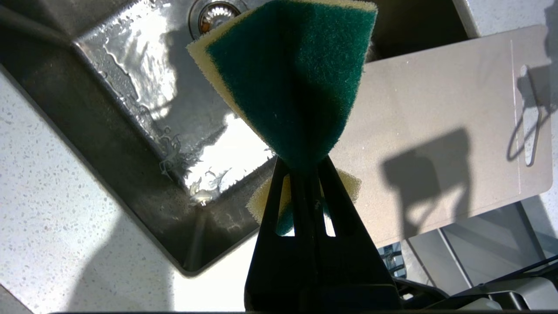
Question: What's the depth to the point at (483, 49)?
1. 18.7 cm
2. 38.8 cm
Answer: 2

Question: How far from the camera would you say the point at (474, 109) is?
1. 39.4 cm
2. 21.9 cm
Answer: 1

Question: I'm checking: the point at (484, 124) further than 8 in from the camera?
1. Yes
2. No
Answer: 1

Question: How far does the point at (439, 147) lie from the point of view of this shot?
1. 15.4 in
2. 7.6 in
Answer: 1

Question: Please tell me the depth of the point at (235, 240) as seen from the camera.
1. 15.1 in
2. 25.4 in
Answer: 1

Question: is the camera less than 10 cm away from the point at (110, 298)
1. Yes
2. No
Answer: 2

